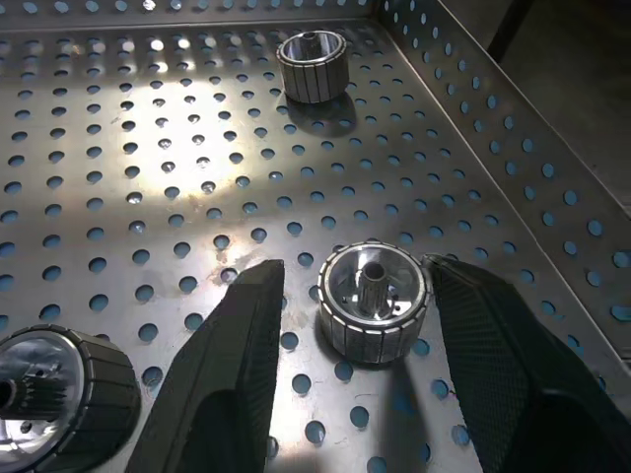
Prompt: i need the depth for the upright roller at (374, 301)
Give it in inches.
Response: About 4.8 inches.

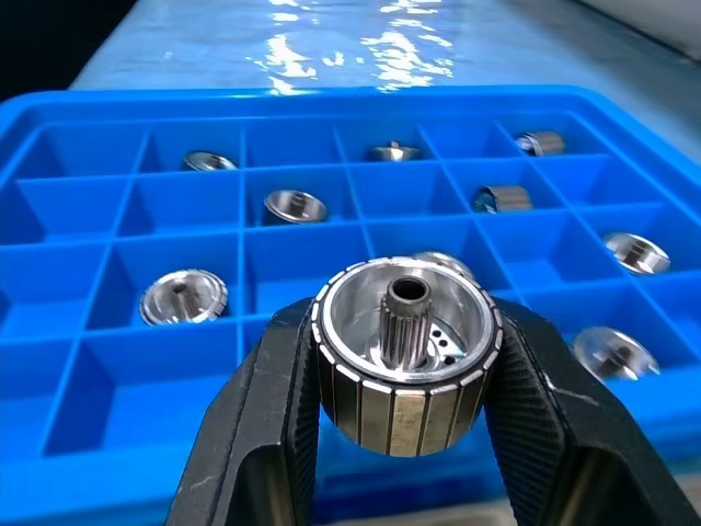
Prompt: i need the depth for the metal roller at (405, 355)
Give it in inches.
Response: About 3.1 inches.

